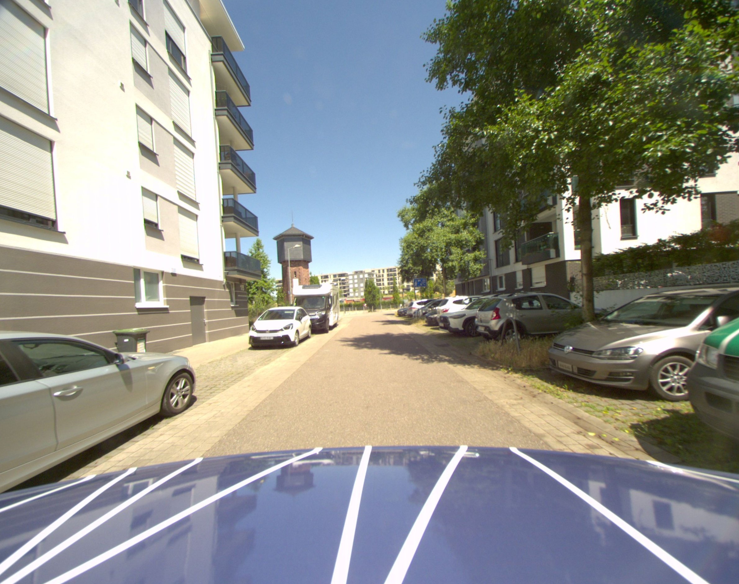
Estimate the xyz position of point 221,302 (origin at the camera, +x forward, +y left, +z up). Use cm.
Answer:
(1441, 758, -58)

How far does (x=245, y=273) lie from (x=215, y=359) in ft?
25.7

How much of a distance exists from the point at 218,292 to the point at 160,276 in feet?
12.5

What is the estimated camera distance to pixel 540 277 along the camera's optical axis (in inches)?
681

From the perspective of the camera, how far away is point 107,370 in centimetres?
318

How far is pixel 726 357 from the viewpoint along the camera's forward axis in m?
2.39

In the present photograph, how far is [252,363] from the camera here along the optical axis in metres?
8.29

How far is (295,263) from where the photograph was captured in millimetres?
58250

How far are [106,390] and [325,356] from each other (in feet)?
20.6

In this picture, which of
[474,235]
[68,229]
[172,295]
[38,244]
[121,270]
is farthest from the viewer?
[474,235]

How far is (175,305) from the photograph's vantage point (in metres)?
11.0

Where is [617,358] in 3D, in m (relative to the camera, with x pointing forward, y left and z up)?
(3.90, -3.47, -0.94)

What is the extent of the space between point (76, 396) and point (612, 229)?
63.9 feet

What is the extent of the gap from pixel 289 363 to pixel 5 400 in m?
5.97

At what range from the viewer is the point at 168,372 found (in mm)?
4035

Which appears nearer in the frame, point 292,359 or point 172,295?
point 292,359

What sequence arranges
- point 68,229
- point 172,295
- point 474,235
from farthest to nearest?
1. point 474,235
2. point 172,295
3. point 68,229

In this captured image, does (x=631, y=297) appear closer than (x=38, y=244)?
No

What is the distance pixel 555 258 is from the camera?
15.3m

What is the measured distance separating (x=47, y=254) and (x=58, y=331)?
1.85 metres

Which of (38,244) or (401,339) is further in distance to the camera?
(401,339)

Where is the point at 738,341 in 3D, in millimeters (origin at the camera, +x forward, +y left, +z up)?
(2543, -3346, -451)

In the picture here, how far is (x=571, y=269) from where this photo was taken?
1480 centimetres
